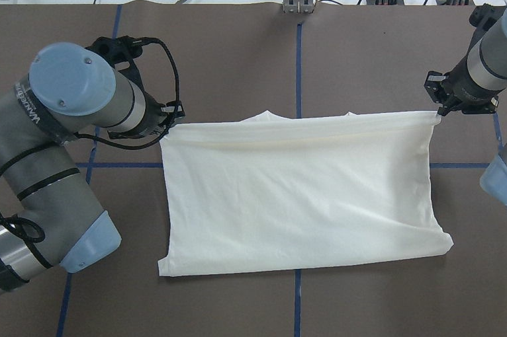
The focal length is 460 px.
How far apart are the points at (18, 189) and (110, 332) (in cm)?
33.9
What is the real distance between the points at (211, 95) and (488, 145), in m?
0.571
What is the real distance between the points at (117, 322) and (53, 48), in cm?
46.8
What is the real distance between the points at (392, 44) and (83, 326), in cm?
82.5
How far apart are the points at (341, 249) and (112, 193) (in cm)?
44.2
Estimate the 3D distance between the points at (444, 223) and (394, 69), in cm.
35.4
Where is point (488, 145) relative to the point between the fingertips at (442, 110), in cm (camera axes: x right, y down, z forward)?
11.5, 5.0, 8.1
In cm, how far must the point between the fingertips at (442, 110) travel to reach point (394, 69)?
19.3
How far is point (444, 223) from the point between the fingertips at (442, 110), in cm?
20.6
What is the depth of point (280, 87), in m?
0.969
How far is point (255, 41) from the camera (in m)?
1.003
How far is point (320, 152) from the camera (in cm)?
86.2
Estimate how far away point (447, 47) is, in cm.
100.5
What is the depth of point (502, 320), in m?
0.794
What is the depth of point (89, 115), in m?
0.534
